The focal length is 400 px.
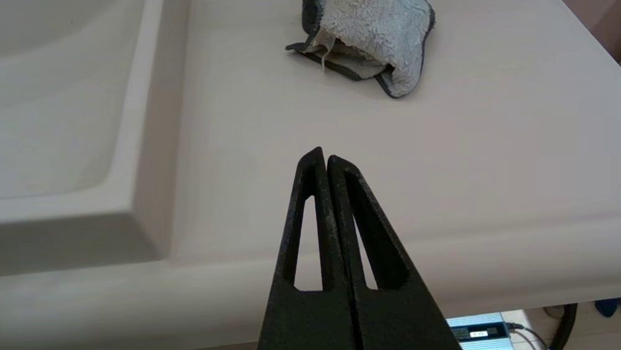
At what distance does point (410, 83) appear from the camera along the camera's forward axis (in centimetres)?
30.7

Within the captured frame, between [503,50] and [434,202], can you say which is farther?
[503,50]

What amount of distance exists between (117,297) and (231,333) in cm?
6.9

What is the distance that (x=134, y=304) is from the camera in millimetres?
222

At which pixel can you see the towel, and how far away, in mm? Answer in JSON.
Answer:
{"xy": [367, 22], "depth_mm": 288}

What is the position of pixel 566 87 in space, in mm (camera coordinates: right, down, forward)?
(207, -71, 329)

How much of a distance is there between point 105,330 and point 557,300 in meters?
0.285

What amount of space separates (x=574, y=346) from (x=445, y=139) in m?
1.013

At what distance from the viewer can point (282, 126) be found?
0.298m

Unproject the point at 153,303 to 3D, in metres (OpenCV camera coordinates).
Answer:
(-0.091, 0.073, 0.223)

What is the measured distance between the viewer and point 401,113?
0.307 meters

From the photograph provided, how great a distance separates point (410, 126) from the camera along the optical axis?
301 mm

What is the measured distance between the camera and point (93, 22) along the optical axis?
1.312 ft

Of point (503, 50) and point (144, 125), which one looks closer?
point (144, 125)

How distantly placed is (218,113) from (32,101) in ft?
0.651

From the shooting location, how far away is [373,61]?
12.53 inches

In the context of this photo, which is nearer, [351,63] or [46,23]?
[351,63]

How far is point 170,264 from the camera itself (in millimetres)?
233
